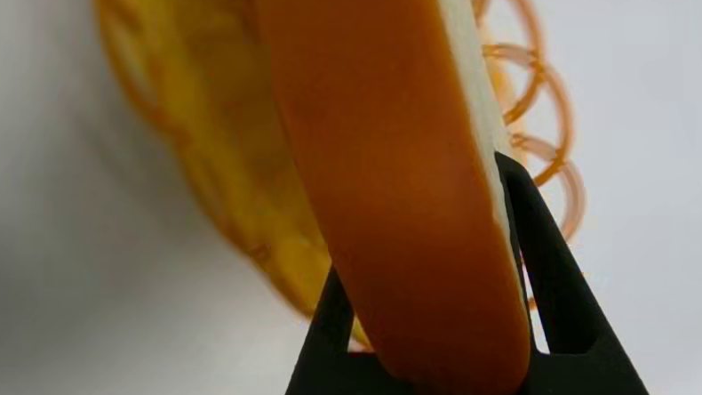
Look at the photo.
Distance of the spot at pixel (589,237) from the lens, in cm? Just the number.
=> 28.9
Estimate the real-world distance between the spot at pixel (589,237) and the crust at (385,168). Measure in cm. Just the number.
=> 25.7
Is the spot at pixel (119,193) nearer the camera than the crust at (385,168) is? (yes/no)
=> no
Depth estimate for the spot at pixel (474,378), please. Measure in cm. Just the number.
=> 7.2
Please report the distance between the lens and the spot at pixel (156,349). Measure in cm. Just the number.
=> 18.6
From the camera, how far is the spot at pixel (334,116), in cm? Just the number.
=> 6.1
